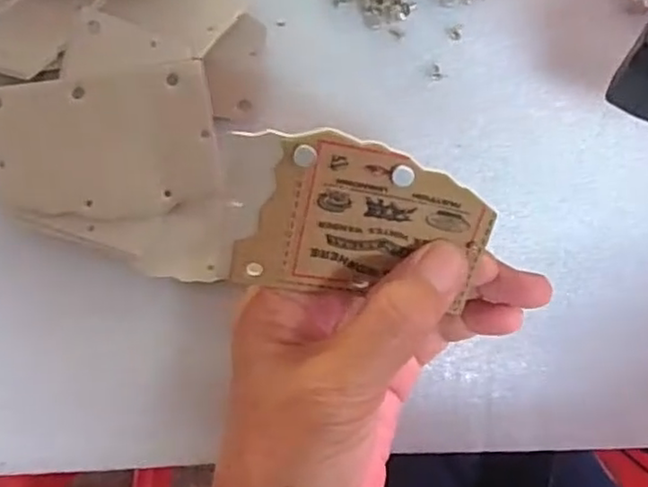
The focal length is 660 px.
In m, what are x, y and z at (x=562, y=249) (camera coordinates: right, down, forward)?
(0.101, 0.003, 0.270)

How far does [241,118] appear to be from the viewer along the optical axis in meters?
0.27

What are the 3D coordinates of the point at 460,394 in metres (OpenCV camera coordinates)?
(0.057, 0.062, 0.265)

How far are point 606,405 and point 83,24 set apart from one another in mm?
257

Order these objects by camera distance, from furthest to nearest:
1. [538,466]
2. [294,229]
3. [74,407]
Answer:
[538,466]
[74,407]
[294,229]

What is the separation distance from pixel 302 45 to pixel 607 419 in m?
0.20

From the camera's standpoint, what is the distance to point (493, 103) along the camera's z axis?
28.0cm

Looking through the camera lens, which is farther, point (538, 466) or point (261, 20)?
point (538, 466)

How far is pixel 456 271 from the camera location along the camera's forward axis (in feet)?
0.69

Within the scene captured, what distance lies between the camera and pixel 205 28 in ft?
0.88

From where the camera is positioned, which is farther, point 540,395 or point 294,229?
point 540,395

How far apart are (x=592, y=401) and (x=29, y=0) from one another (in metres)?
0.28

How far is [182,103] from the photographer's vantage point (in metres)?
0.26

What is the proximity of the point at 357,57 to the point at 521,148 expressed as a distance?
8.0cm

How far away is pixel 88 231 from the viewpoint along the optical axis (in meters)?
0.26

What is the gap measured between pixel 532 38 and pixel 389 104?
0.232 ft

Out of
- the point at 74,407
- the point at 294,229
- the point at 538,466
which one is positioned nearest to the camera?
the point at 294,229

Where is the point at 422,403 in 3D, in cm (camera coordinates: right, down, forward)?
(4.0, 6.5, 26.3)

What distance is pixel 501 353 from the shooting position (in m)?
0.27

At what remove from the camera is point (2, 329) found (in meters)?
0.26

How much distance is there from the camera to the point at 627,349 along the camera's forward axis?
26.6 centimetres

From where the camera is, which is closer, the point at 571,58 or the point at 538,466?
the point at 571,58

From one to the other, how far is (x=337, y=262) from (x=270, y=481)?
7.1 centimetres
